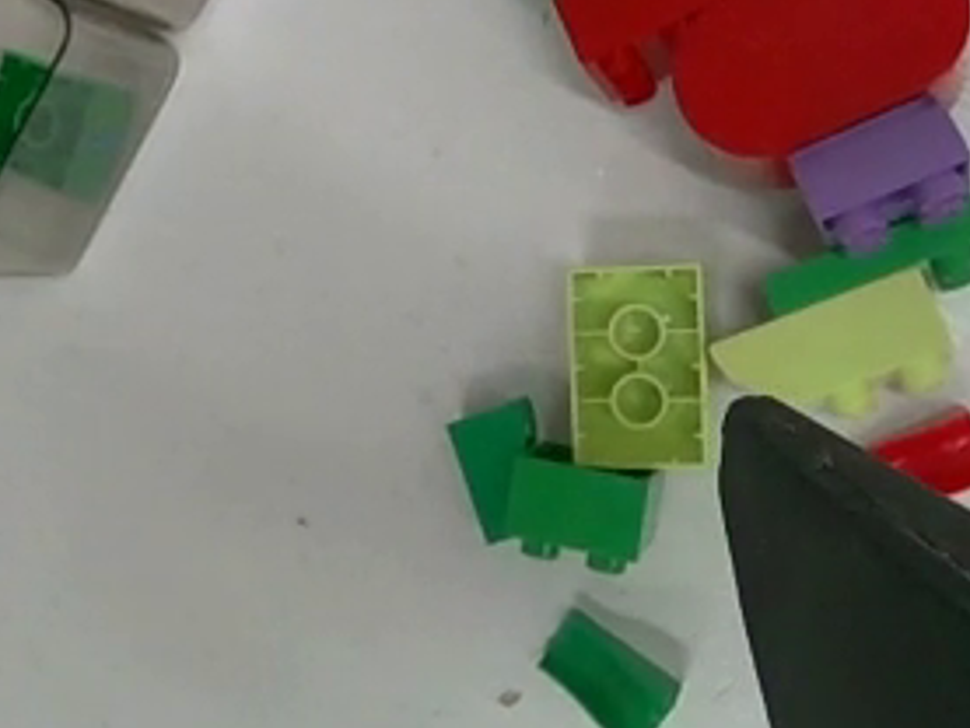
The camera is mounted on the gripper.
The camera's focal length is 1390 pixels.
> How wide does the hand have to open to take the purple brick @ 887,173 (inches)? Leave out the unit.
0.8
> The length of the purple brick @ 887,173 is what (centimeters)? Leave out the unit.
3.0
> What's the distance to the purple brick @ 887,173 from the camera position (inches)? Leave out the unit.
10.6
